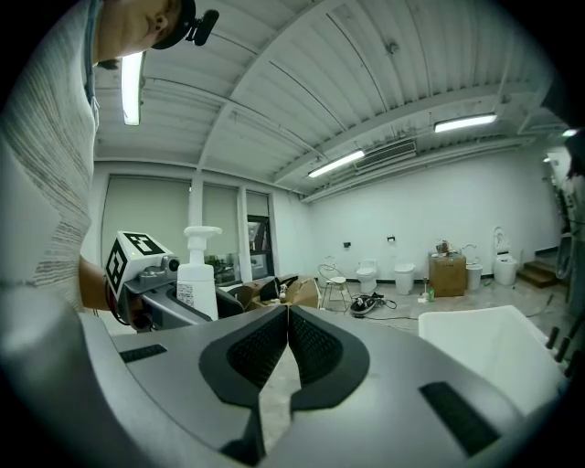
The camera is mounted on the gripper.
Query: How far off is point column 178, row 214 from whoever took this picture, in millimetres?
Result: It's about 1990 millimetres away.
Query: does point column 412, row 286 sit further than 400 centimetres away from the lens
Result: no
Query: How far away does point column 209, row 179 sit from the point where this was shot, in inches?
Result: Somewhere near 90.0 inches.
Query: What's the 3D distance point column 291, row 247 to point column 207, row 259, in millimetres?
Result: Somewhere around 2001 millimetres.
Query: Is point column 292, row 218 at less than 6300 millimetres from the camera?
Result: yes
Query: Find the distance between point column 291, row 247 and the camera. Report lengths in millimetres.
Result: I'd say 3550 millimetres.
